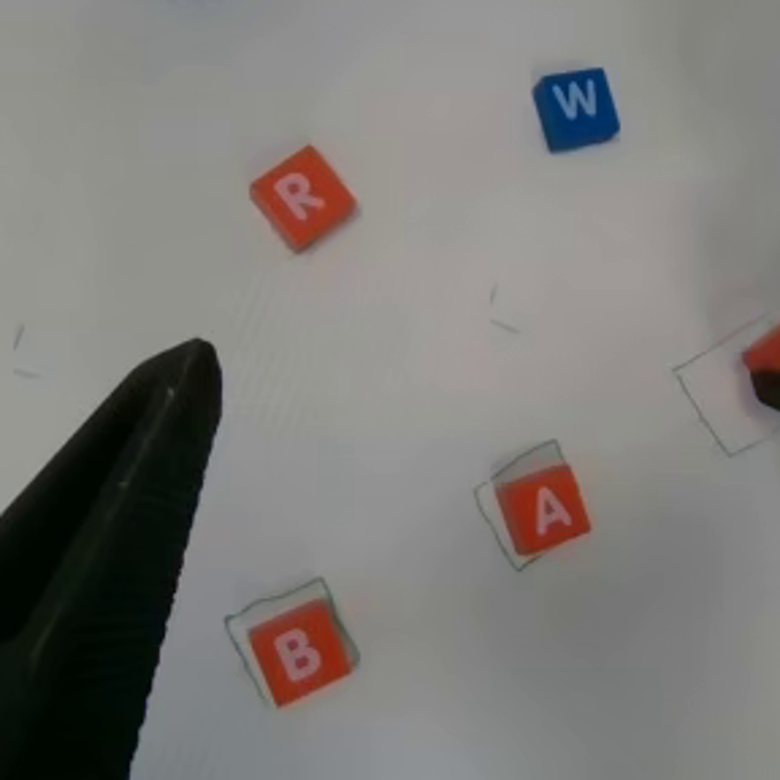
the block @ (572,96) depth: 37.6 centimetres
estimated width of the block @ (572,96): 3.3 centimetres
